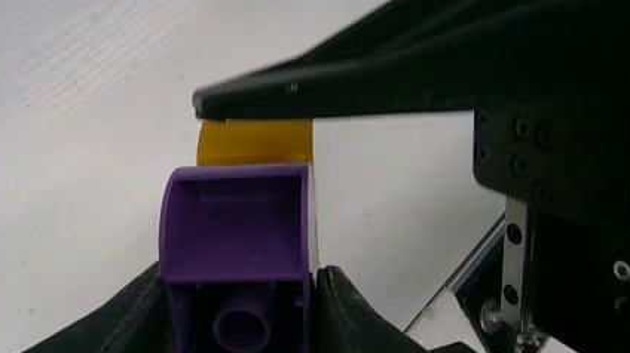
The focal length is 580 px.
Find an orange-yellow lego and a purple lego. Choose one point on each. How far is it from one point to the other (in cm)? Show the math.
Orange-yellow lego: pixel (256, 143), depth ≈ 15.6 cm
Purple lego: pixel (238, 276), depth ≈ 12.1 cm
Difference across the image ≈ 3.2 cm
Depth difference = 15.6 - 12.1 = 3.5 cm
Straight-line distance = √(difference across the image² + depth difference²) = √(3.2² + 3.5²) = 4.7 cm
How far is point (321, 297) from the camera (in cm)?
12.2
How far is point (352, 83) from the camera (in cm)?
11.0
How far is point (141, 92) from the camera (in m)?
0.330
